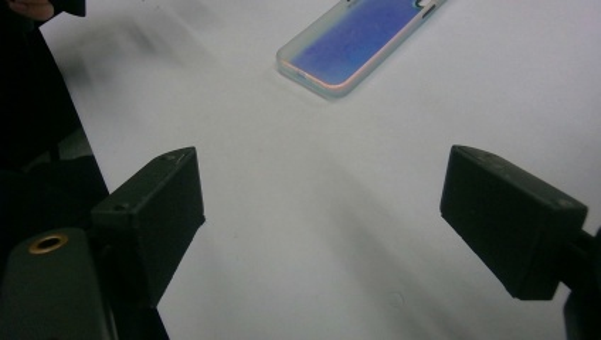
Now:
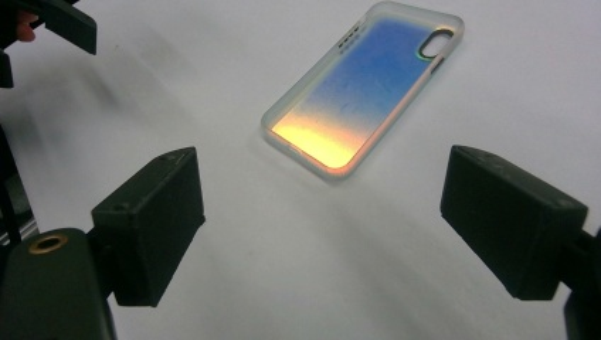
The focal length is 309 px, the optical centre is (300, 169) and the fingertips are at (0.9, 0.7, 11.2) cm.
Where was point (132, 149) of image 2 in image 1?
[167, 83]
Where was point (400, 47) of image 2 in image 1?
[399, 0]
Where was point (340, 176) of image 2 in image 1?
[339, 94]
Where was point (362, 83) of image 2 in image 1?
[364, 28]
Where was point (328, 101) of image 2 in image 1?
[333, 42]
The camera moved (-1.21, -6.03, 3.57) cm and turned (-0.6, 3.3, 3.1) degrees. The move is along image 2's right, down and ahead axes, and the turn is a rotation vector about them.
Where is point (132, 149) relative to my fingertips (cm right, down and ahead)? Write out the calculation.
In image 1: (167, 83)
Lens distortion: small
With the camera's turn undone = (167, 83) rotated by (0.6, -3.3, -3.1) degrees = (140, 85)
Shift in y = 85 - 149 = -64 px
Pixels from centre = 85 - 169 = -84 px
Depth = (focal length · move down - pixels from centre · move ahead) / shift = (309 · (-6.03) - (-84) · 3.57) / (-64) = (-1863.27 - (-299.88)) / (-64) = -1563.39 / (-64) = 24.4 cm
Right of the camera = (x - centre x) · depth / focal length = (132 - 300) · 24.4 / 309 = -13.3 cm
Down from the camera = (y - centre y) · depth / focal length = (149 - 169) · 24.4 / 309 = -1.6 cm
From the fingertips = (right, down, depth) - fingertips = (-13.3, -1.6, 24.4) - (0.9, 0.7, 11.2) = (-14.2, -2.3, 13.2) cm
Between the fingers? no
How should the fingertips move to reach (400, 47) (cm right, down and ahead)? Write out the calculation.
In image 1: (399, 0)
Lens distortion: small
With the camera's turn undone = (399, 0) rotated by (0.6, -3.3, -3.1) degrees = (371, -6)
Shift in y = -6 - 47 = -53 px
Pixels from centre = -6 - 169 = -175 px
Depth = (focal length · move down - pixels from centre · move ahead) / shift = (309 · (-6.03) - (-175) · 3.57) / (-53) = (-1863.27 - (-624.75)) / (-53) = -1238.52 / (-53) = 23.4 cm
Right of the camera = (x - centre x) · depth / focal length = (400 - 300) · 23.4 / 309 = 7.6 cm
Down from the camera = (y - centre y) · depth / focal length = (47 - 169) · 23.4 / 309 = -9.2 cm
From the fingertips = (right, down, depth) - fingertips = (7.6, -9.2, 23.4) - (0.9, 0.7, 11.2) = (6.7, -9.9, 12.2) cm
Between the fingers? no
